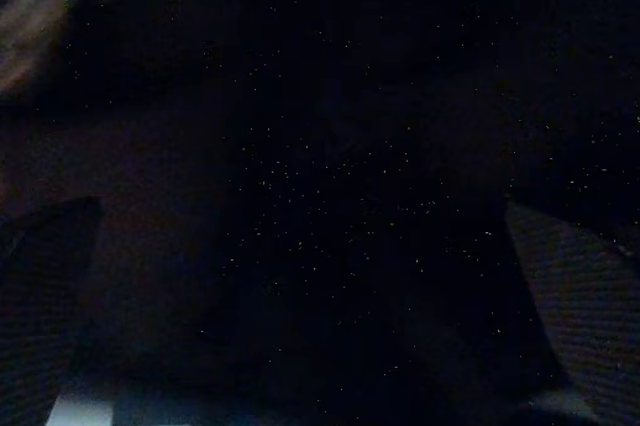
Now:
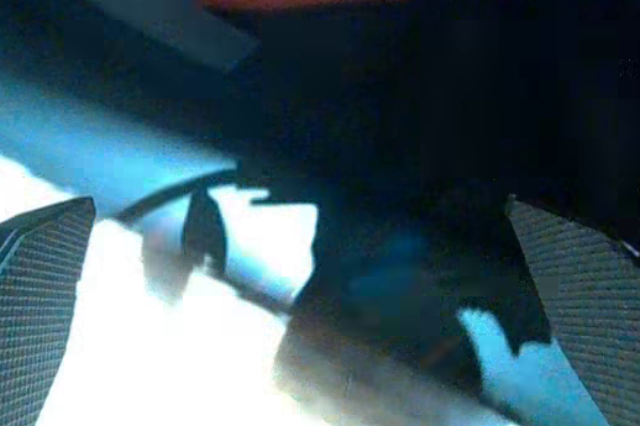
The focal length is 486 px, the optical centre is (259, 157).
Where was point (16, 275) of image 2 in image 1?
on the gripper
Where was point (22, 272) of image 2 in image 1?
on the gripper
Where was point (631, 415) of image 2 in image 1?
on the gripper
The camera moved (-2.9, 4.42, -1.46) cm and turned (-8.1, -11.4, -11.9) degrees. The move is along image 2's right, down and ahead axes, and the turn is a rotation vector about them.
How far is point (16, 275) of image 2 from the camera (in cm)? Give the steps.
In image 1: it moves with the camera, so can't triangulate
Depth by eye ~ 6.8 cm
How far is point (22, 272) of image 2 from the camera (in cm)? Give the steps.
In image 1: it moves with the camera, so can't triangulate
Depth by eye ~ 7.0 cm
